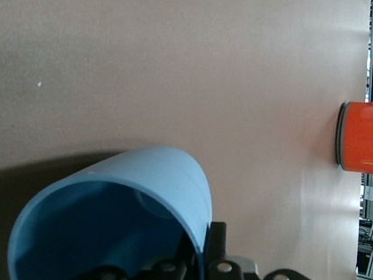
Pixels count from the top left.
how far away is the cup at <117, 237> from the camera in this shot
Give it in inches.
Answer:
The camera is 8.1 in from the cup at <117, 237>.
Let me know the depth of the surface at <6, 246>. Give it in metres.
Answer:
It's about 0.177 m away.
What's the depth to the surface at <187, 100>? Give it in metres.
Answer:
It's roughly 0.287 m from the lens.
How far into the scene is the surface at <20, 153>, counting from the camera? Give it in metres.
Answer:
Roughly 0.178 m from the viewpoint.
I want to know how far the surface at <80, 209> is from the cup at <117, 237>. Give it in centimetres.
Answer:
Looks like 3.1 cm.
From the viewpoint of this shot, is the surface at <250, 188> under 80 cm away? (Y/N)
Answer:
Y
